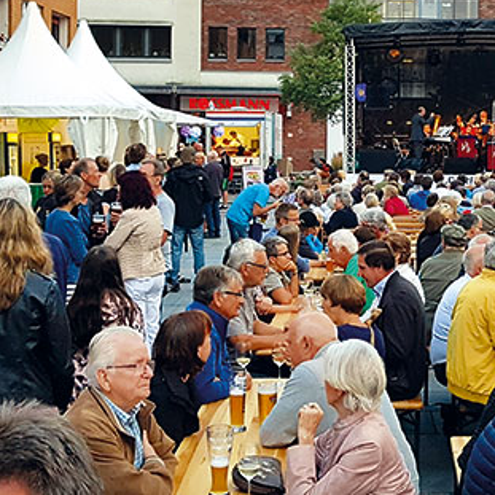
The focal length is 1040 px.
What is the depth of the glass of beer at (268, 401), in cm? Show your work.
Opposite edges: (260, 380), (260, 423)
Physical size ≈ 20.7 cm
Size in pixels = 423 - 380 = 43 px
Distance = focal length * physical size / size in pixels = 1040 * 20.7 / 43 = 500.7 cm
